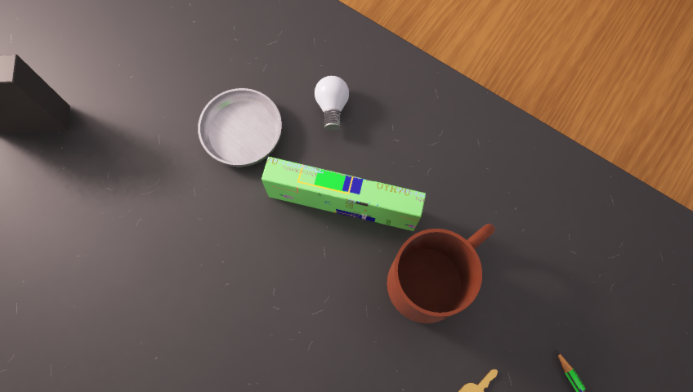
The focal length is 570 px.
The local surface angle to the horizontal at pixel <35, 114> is 90°.
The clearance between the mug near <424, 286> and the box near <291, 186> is 0.6 inches.
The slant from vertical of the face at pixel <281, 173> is 90°.
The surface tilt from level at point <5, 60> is 0°.
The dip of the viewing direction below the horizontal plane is 73°.
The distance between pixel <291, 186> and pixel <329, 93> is 4.4 inches.
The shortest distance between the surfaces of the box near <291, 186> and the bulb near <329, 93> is 2.2 inches.
